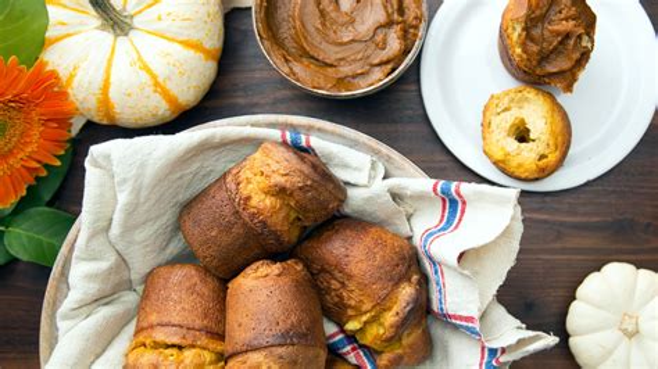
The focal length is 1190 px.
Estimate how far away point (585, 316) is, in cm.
76.6
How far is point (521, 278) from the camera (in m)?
0.78
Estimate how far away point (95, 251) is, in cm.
70.6
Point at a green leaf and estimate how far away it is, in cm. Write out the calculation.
Position in the image: (45, 183)
Endpoints: (28, 208), (70, 144)
Size in the image = sqrt((70 - 28)**2 + (208 - 144)**2) = 77 px
Actual size ~ 5.0 cm
Distance from the camera = focal length * actual size / size in the image = 1190 * 5.0 / 77 = 77.3 cm
